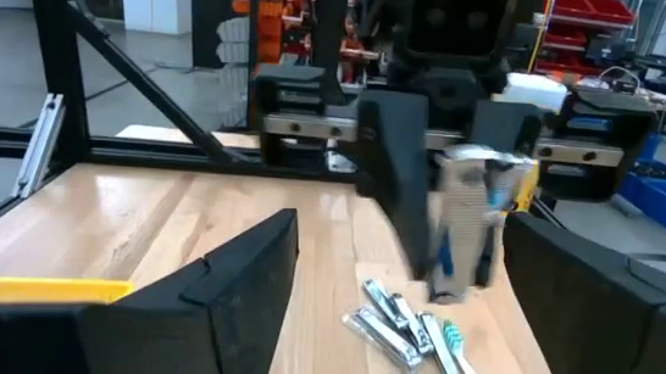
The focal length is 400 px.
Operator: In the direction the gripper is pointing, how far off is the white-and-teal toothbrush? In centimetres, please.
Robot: 18.8
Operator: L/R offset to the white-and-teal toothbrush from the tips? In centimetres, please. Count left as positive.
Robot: -7.6
